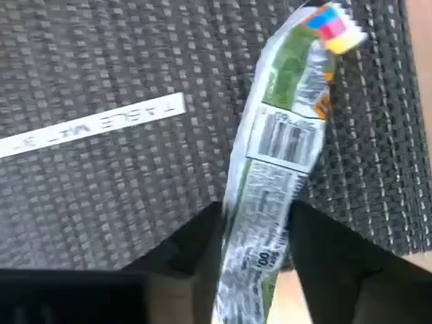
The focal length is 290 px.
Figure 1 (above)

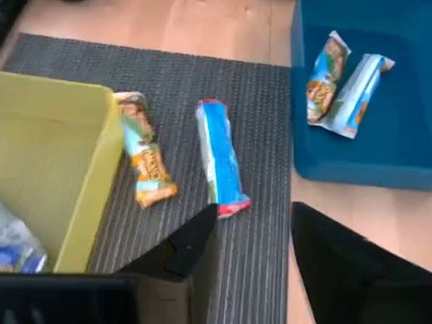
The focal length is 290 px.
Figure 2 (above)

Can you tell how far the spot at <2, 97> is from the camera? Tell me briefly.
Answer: Depth: 300 millimeters.
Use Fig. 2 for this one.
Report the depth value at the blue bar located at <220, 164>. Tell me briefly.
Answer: Around 290 millimeters.
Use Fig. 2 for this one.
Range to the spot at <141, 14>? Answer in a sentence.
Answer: Its depth is about 407 millimeters.
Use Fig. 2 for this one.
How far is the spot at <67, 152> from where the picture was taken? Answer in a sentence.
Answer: The spot at <67, 152> sits about 309 millimeters away.
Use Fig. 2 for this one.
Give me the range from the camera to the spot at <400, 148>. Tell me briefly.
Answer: Around 335 millimeters.
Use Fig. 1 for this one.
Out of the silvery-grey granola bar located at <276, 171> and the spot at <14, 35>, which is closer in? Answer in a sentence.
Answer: The silvery-grey granola bar located at <276, 171> is closest.
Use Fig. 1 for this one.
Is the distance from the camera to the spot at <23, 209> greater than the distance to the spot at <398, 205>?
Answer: Yes
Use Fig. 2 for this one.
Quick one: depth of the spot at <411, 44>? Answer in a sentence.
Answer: That's 398 millimeters.
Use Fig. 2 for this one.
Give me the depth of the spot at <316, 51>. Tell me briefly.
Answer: Somewhere near 390 millimeters.
